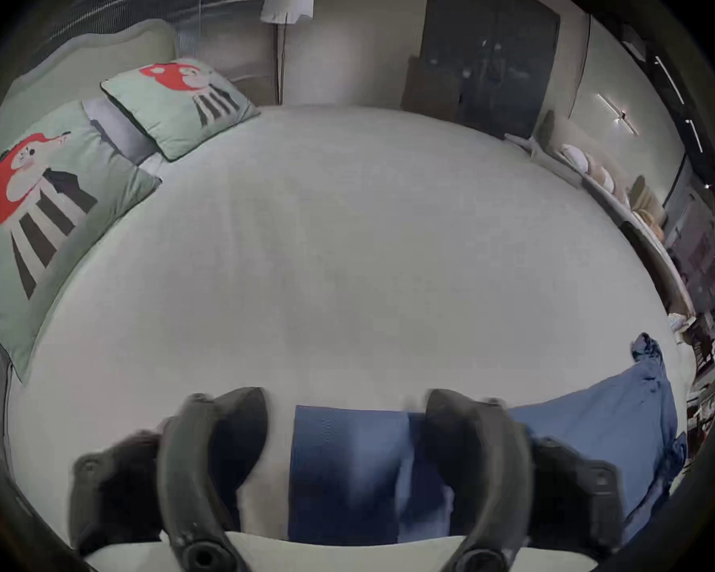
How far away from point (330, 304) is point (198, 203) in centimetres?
24.0

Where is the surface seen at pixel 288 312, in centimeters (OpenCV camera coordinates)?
(-5.0, 1.9, 15.8)

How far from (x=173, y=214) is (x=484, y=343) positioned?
377 mm

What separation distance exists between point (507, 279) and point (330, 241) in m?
0.181

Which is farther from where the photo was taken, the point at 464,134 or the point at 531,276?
the point at 464,134

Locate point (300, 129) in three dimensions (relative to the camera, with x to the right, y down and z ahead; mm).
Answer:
(-132, -378, 451)

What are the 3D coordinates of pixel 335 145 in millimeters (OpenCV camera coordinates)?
(-39, -267, 377)

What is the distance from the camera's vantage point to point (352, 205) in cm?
24.7

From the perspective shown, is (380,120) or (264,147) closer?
(264,147)

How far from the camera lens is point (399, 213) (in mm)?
245

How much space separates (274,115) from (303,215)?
63.6 centimetres

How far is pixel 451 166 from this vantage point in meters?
0.367

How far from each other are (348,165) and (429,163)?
151mm

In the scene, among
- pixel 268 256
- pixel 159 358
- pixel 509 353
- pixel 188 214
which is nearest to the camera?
pixel 159 358

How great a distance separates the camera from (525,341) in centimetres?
15.8

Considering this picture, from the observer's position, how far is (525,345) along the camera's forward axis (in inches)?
6.12

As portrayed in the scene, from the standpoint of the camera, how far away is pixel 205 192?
25.9 cm

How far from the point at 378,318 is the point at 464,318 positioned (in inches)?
2.77

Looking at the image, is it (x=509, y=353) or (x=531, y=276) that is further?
(x=531, y=276)

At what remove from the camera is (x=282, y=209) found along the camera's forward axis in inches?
9.22

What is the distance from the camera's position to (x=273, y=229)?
0.212 m

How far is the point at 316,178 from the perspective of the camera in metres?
0.284

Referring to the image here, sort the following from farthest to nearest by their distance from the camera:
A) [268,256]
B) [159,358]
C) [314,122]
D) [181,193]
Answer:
[314,122]
[181,193]
[268,256]
[159,358]
